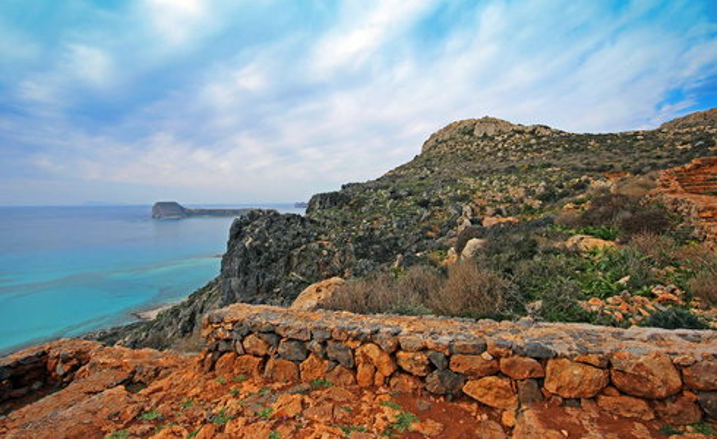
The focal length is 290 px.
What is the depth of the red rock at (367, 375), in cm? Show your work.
Edge pixels: (365, 363), (365, 387)
Real size ≈ 30.8 cm
Size in the image = 387 − 363 = 24 px
Depth = focal length × real size / size in the image = 290 × 30.8 / 24 = 372.2 cm
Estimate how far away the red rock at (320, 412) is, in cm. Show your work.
Edge pixels: (303, 412), (333, 412)
Real size ≈ 33.1 cm
Size in the image = 333 − 303 = 30 px
Depth = focal length × real size / size in the image = 290 × 33.1 / 30 = 320.0 cm
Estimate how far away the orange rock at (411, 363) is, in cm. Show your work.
Edge pixels: (397, 363), (429, 363)
Real size ≈ 37.4 cm
Size in the image = 429 − 397 = 32 px
Depth = focal length × real size / size in the image = 290 × 37.4 / 32 = 338.9 cm
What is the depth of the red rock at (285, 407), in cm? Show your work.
Edge pixels: (271, 405), (302, 405)
Real size ≈ 36.8 cm
Size in the image = 302 − 271 = 31 px
Depth = focal length × real size / size in the image = 290 × 36.8 / 31 = 344.3 cm
